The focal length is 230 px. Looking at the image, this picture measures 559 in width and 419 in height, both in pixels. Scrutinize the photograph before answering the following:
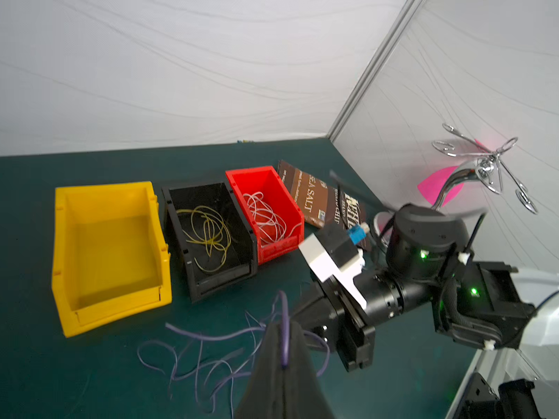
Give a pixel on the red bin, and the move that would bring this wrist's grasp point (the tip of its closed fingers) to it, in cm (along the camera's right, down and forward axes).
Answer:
(279, 249), offset (-0.2, 2.5, 37.1)

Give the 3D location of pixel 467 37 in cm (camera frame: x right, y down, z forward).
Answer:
(46.9, -40.1, 56.3)

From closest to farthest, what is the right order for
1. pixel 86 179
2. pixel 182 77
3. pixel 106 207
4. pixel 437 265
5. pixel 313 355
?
1. pixel 437 265
2. pixel 106 207
3. pixel 313 355
4. pixel 86 179
5. pixel 182 77

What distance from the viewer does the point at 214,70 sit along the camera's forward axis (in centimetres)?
50.5

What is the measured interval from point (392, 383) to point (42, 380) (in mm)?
518

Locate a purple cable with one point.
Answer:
(285, 343)

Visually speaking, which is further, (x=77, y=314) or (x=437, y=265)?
(x=77, y=314)

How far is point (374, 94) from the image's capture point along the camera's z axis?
2.550ft

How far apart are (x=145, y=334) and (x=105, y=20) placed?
0.446 metres

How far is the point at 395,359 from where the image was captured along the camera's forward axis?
0.467 m

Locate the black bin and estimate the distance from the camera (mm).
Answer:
(221, 287), 389 mm

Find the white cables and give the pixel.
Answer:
[267,217]

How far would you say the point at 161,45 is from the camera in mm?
422

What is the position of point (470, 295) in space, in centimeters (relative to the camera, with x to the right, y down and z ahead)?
(19.4, 8.1, 23.7)

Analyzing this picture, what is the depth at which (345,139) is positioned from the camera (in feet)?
2.946

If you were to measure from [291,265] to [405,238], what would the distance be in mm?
304

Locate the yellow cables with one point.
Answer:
(207, 232)

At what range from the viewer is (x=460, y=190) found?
0.641 metres

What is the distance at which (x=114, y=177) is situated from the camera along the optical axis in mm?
464

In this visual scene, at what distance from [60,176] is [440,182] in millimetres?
835

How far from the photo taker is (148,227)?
1.288 ft

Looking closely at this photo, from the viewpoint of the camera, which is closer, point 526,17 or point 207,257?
point 207,257
